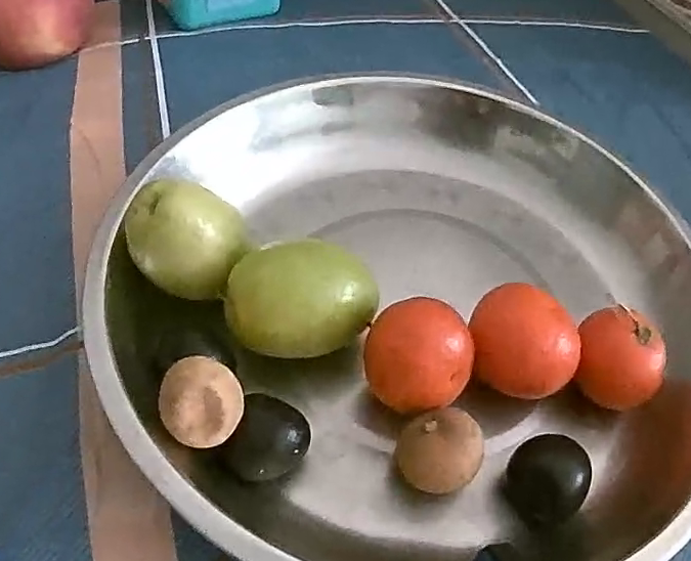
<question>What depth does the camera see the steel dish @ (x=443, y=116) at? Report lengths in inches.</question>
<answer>11.3 in, roughly.</answer>
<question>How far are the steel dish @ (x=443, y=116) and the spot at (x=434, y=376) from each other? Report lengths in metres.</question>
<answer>Roughly 0.148 m in a straight line.</answer>
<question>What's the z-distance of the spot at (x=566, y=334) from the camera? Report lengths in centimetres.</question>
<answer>That's 19.7 cm.</answer>
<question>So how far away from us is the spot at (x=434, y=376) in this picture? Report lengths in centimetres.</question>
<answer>Depth: 18.6 cm.</answer>
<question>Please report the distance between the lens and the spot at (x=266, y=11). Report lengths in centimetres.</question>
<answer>38.8 cm or so.</answer>
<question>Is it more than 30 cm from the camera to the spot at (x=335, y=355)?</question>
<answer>No</answer>
